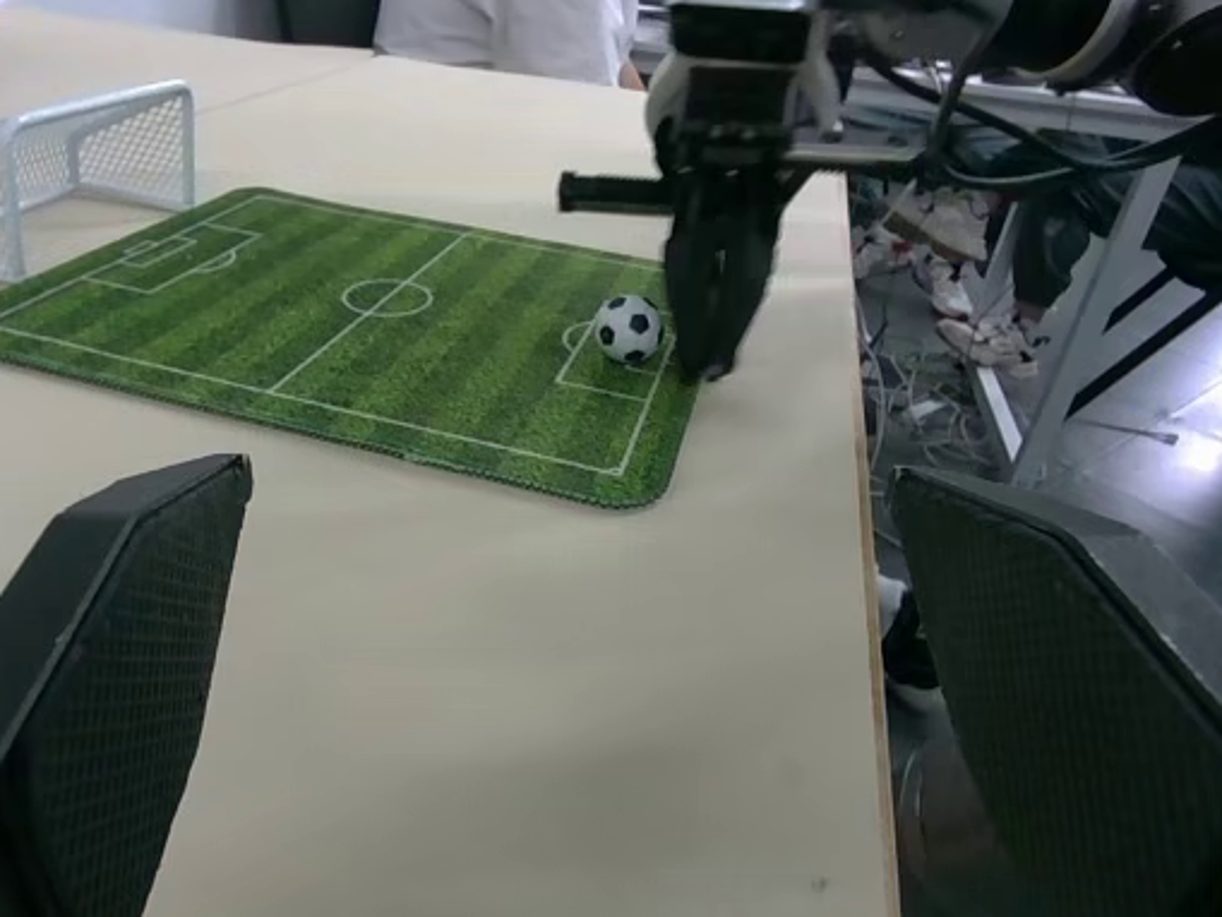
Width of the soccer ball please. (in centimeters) 2.2 centimetres
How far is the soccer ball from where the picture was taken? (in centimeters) 31.5 centimetres
